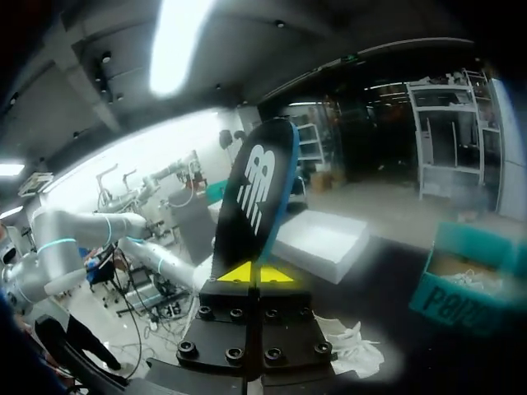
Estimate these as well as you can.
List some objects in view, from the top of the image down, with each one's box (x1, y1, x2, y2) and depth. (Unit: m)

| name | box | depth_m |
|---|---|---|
| white box | [315, 163, 331, 172] | 3.318 |
| cardboard box | [332, 169, 347, 184] | 3.378 |
| cardboard box | [310, 172, 331, 193] | 3.254 |
| white box | [272, 210, 369, 284] | 0.592 |

